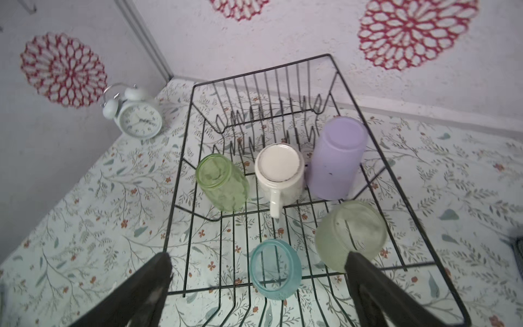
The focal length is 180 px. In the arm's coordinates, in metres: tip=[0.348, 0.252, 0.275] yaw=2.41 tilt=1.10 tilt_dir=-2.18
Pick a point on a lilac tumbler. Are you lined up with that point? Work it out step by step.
Lilac tumbler: pixel (342, 143)
Where the gripper would land, going straight down: (288, 282)
Gap right in the picture ≈ 0.091 m
Gap up in the picture ≈ 0.143 m
Picture right, in the arm's axes = (cos(yaw), sin(yaw)) = (cos(2.41), sin(2.41)) = (-0.744, 0.668)
Picture up, in the arm's axes = (-sin(yaw), cos(yaw)) = (-0.668, -0.744)
Move = gap right × picture right + gap up × picture up = 0.091 × (-0.744, 0.668) + 0.143 × (-0.668, -0.744) = (-0.163, -0.046) m
Target = tip + move = (0.348, 0.252) + (-0.163, -0.046) = (0.185, 0.206) m
Distance to move = √((-0.163)² + (-0.046)²) = 0.169 m
Lined up (within 0.02 m)? 0.169 ≥ 0.02, so no
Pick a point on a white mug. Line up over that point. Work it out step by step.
White mug: pixel (280, 162)
Where the gripper would land, going straight down: (288, 282)
Gap right in the picture ≈ 0.003 m
Gap up in the picture ≈ 0.156 m
Picture right, in the arm's axes = (cos(yaw), sin(yaw)) = (cos(2.41), sin(2.41)) = (-0.744, 0.668)
Picture up, in the arm's axes = (-sin(yaw), cos(yaw)) = (-0.668, -0.744)
Move = gap right × picture right + gap up × picture up = 0.003 × (-0.744, 0.668) + 0.156 × (-0.668, -0.744) = (-0.106, -0.114) m
Target = tip + move = (0.348, 0.252) + (-0.106, -0.114) = (0.242, 0.138) m
Distance to move = √((-0.106)² + (-0.114)²) = 0.156 m
Already lined up (within 0.02 m)? 0.156 ≥ 0.02, so no
